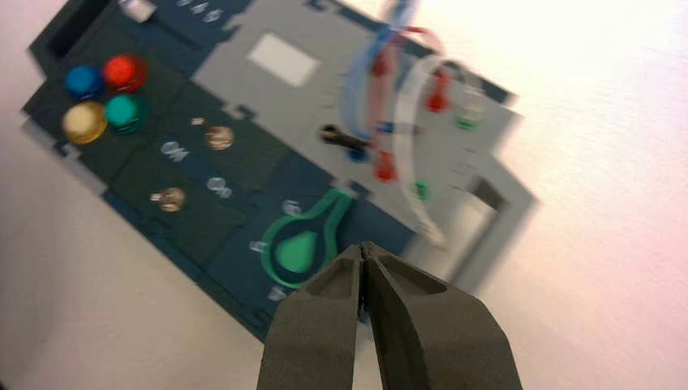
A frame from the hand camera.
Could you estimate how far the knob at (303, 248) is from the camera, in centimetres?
20.0
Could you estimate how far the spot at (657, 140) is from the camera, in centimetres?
28.1
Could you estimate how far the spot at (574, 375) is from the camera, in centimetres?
25.8
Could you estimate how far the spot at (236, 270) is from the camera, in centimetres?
22.0
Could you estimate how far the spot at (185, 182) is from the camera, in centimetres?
23.8
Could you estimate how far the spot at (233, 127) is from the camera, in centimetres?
24.1
